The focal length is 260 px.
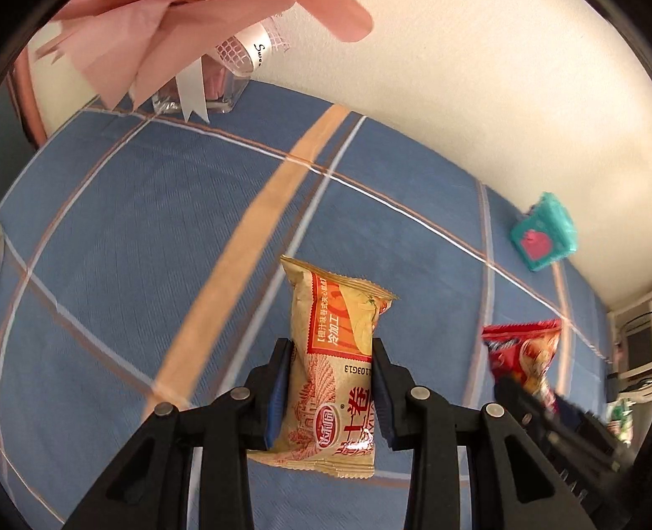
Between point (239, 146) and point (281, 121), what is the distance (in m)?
0.066

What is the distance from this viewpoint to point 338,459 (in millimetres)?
80

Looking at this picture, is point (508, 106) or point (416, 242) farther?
point (508, 106)

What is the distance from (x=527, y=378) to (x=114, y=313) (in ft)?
0.895

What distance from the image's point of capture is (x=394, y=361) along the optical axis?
0.172m

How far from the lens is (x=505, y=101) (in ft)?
0.788

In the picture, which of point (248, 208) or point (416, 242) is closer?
point (248, 208)

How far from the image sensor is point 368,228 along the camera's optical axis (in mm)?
216

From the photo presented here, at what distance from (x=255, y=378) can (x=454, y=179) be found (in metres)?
0.329

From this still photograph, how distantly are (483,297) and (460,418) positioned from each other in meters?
0.195

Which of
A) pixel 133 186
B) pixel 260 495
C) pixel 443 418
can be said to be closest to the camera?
pixel 443 418

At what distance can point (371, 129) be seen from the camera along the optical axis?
0.293m

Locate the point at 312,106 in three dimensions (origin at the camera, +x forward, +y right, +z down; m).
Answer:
(0.287, -0.018, -0.206)

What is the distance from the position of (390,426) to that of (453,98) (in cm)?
39.2

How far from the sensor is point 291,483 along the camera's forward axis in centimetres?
11.9

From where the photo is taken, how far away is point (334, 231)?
0.673 ft

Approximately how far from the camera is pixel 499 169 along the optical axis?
329 mm

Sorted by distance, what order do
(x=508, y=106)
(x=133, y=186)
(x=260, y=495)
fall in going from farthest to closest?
(x=508, y=106), (x=133, y=186), (x=260, y=495)

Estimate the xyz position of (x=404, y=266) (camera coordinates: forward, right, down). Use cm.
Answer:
(20.9, 6.7, 0.1)

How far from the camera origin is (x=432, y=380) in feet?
0.568

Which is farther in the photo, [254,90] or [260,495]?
[254,90]

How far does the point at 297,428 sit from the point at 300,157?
22.7 centimetres

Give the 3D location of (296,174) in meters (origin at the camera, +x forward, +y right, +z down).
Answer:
(0.223, -0.027, -0.083)
